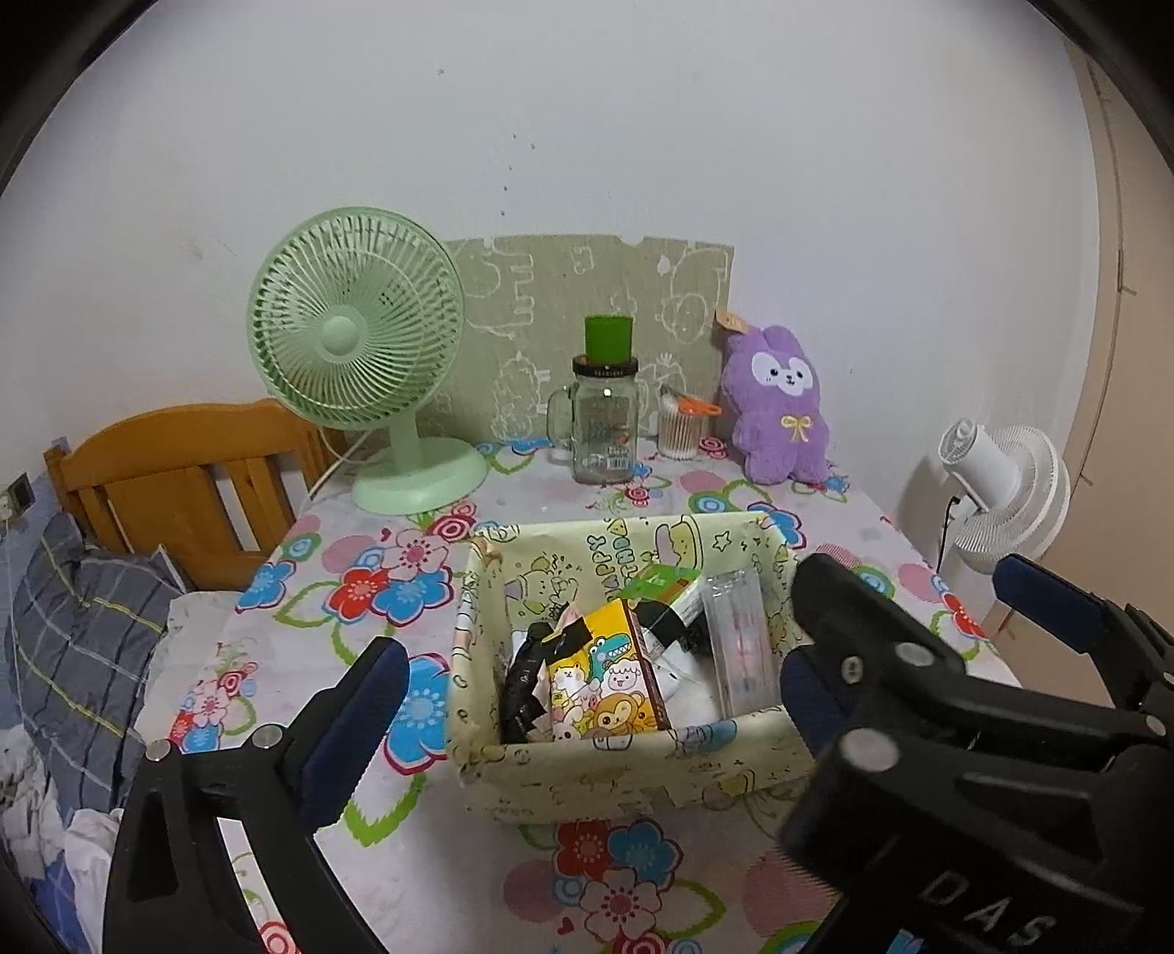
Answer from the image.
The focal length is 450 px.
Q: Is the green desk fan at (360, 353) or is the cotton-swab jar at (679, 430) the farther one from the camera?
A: That would be the cotton-swab jar.
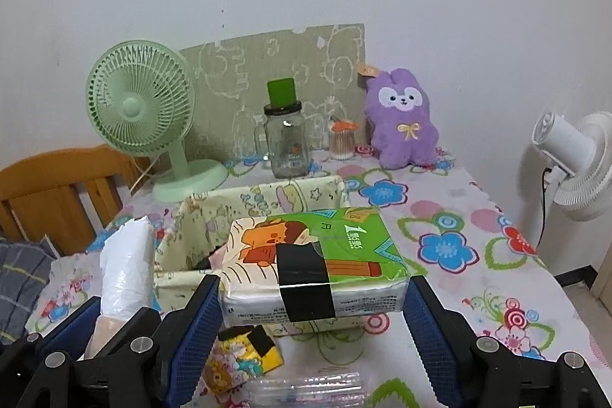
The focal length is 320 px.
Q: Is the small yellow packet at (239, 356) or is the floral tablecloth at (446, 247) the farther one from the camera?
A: That would be the floral tablecloth.
